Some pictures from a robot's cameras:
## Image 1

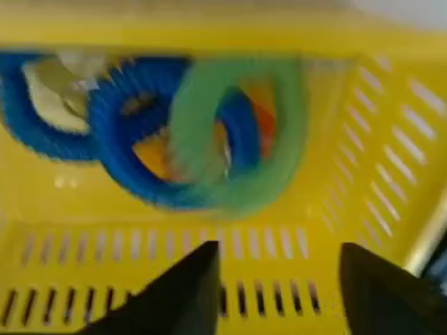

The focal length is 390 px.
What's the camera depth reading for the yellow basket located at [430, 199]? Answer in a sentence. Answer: It's 99 mm away.
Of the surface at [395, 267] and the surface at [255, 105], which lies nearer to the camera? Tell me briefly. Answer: The surface at [395, 267], I think.
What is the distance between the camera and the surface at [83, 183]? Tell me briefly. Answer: Roughly 150 mm.
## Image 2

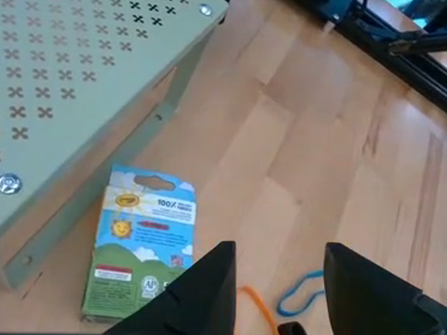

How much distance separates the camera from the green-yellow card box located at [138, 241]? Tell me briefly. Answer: Estimated at 285 mm.
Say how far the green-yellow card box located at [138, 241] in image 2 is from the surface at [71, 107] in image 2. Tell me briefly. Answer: About 123 mm apart.
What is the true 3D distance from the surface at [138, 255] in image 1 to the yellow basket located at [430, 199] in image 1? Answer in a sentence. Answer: My estimate is 107 mm.
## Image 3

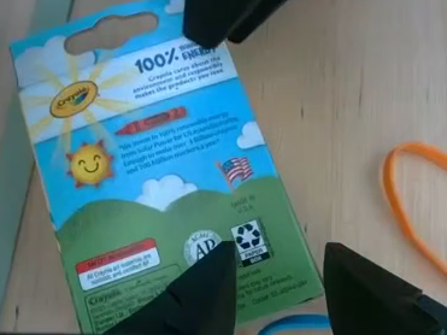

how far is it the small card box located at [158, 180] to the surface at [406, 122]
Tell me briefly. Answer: Straight line: 103 mm.
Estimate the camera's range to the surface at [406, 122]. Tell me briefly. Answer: 156 mm.
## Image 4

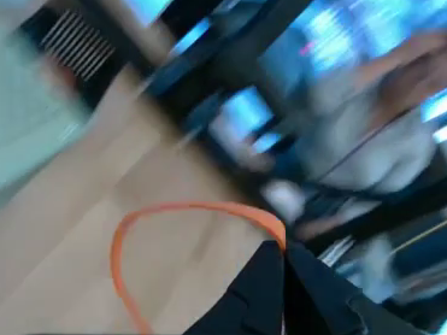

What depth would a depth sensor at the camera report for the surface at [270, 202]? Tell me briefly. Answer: Estimated at 747 mm.
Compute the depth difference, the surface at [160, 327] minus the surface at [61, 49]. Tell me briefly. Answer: Estimated -89 mm.
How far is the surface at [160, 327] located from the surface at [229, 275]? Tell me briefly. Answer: Approximately 159 mm.
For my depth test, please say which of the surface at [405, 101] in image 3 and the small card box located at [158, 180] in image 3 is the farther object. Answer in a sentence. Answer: The farther one is the surface at [405, 101] in image 3.
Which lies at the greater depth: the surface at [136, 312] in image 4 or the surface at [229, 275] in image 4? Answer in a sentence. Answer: The surface at [229, 275] in image 4 is the farther one.
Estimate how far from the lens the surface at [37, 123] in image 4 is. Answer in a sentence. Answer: The surface at [37, 123] in image 4 sits about 292 mm away.
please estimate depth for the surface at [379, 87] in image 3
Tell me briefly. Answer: Roughly 161 mm from the viewpoint.
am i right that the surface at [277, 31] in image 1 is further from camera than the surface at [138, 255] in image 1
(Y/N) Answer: N.
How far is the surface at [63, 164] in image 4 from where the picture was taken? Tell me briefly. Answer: 461 mm, roughly.
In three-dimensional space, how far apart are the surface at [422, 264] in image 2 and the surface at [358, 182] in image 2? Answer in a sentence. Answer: I get 115 mm.
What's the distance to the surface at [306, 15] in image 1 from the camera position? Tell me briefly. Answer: 120 mm, roughly.
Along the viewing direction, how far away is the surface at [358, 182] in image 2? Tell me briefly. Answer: Around 443 mm.
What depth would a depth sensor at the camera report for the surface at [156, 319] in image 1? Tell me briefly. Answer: Roughly 62 mm.
